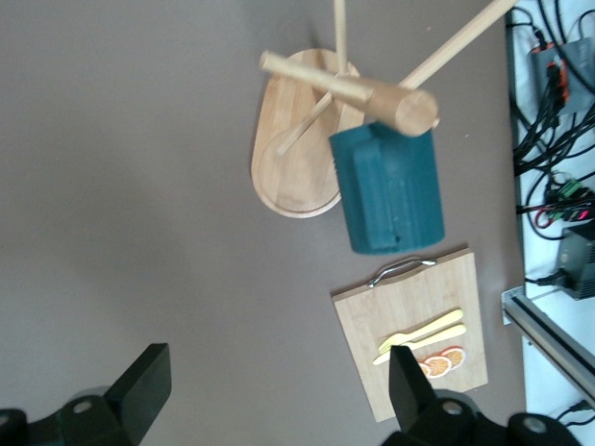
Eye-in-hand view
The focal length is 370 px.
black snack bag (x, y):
Not found
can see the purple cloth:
No
pixel (17,184) depth estimate:
46.7 centimetres
